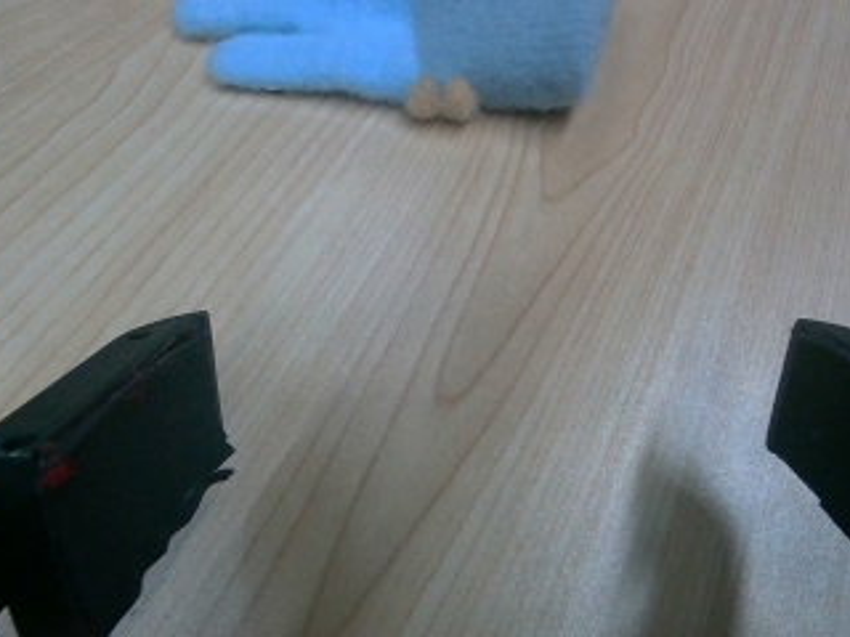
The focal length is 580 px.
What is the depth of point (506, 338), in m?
0.120
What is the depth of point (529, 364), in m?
0.117
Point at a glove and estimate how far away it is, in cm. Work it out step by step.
Pixel: (442, 57)
Edges: (211, 61), (596, 61)
Size in pixels = 596 − 211 = 385 px
Physical size ≈ 10.3 cm
Distance = focal length × physical size ÷ size in pixels = 580 × 10.3 ÷ 385 = 15.5 cm
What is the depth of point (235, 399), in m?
0.113
